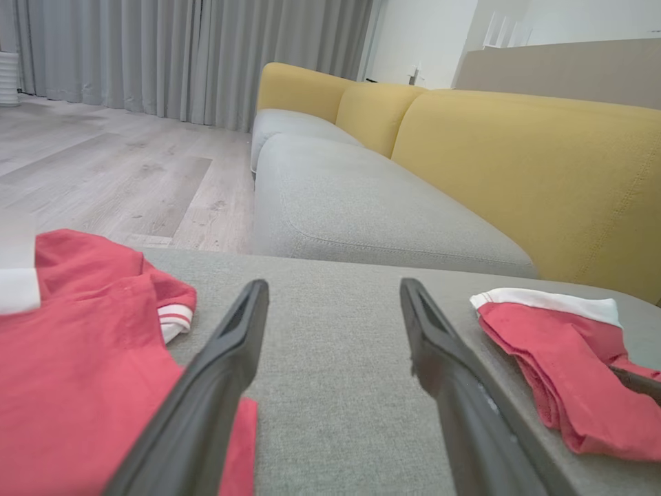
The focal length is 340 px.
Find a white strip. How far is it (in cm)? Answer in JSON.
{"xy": [599, 311], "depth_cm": 29.7}
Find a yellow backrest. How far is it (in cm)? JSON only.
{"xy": [593, 178], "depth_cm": 66.2}
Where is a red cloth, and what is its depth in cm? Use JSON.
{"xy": [30, 390], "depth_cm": 13.1}
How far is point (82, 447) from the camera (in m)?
0.120
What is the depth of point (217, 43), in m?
2.919
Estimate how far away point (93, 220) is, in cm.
111.5
